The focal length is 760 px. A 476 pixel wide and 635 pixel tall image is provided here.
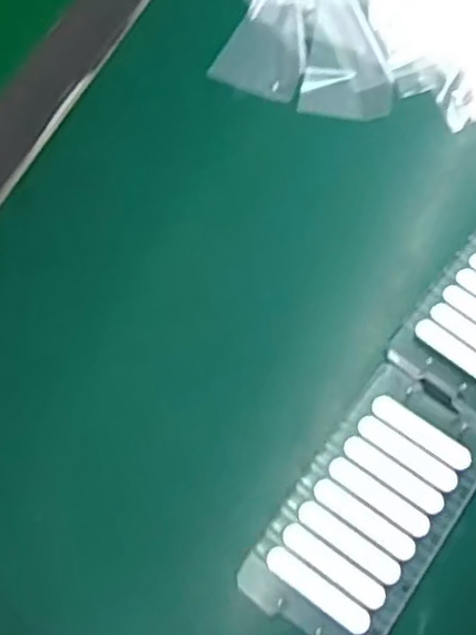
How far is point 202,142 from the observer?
44.8 centimetres

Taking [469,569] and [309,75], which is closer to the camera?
[469,569]

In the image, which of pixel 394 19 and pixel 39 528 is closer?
pixel 39 528

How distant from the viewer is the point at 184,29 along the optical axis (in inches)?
18.41

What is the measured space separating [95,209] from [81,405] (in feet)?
0.359

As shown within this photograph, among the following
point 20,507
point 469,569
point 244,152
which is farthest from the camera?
point 244,152

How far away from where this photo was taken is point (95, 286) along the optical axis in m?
0.438

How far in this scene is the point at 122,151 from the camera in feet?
1.469

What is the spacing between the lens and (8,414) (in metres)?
0.414

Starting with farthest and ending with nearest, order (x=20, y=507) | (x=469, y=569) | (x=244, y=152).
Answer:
(x=244, y=152) → (x=20, y=507) → (x=469, y=569)

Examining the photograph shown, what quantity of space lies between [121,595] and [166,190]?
0.725 feet

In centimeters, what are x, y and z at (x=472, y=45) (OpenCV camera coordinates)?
(14.3, -16.7, 44.7)

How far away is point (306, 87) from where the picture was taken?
44.2 centimetres

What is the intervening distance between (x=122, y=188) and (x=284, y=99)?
0.351 ft

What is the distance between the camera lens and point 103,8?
1.573ft

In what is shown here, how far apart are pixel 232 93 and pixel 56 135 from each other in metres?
0.105

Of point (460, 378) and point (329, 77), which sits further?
point (329, 77)

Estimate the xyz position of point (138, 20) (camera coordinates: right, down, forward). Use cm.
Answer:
(-6.1, -18.5, 47.4)

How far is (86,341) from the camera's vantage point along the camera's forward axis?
0.435m

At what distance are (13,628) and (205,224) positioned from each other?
23.0 cm

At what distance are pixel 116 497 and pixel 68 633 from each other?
6.9 centimetres

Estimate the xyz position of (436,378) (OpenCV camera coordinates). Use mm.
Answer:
(97, 30, 367)

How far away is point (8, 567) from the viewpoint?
1.294ft
